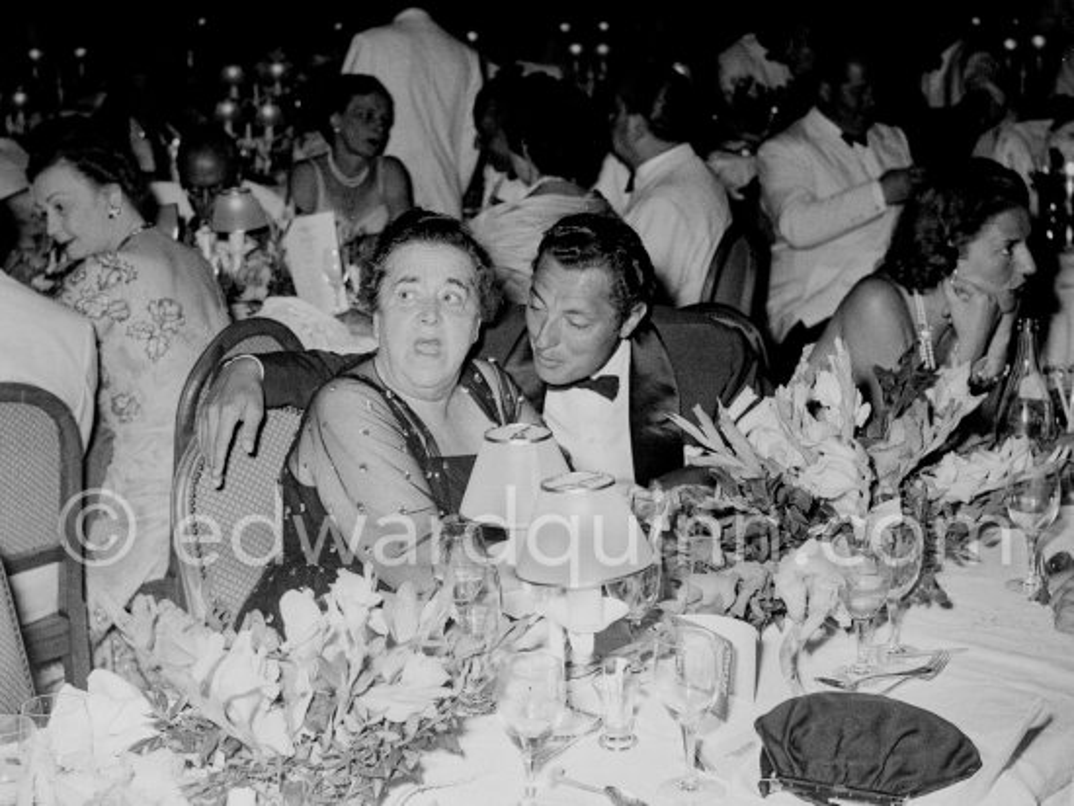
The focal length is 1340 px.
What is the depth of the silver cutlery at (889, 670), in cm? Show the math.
Opposite edges: (816, 683), (950, 654)
True size ≈ 18.6 cm
Apparent size = √((950 - 816)² + (683 - 654)²) = 137 px
Depth = focal length × true size / apparent size = 1340 × 18.6 / 137 = 181.9 cm
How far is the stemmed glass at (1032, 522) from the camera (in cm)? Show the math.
Opposite edges: (1035, 468), (1035, 599)
True size ≈ 21.0 cm
Apparent size = 599 - 468 = 131 px
Depth = focal length × true size / apparent size = 1340 × 21.0 / 131 = 214.8 cm
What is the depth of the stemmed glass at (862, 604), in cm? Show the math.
Opposite edges: (870, 549), (855, 673)
True size ≈ 16.7 cm
Apparent size = √((870 - 855)² + (673 - 549)²) = 125 px
Depth = focal length × true size / apparent size = 1340 × 16.7 / 125 = 179.0 cm
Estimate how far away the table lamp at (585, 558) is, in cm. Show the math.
Opposite edges: (591, 473), (591, 651)
True size ≈ 23.0 cm
Apparent size = 651 - 473 = 178 px
Depth = focal length × true size / apparent size = 1340 × 23.0 / 178 = 173.1 cm
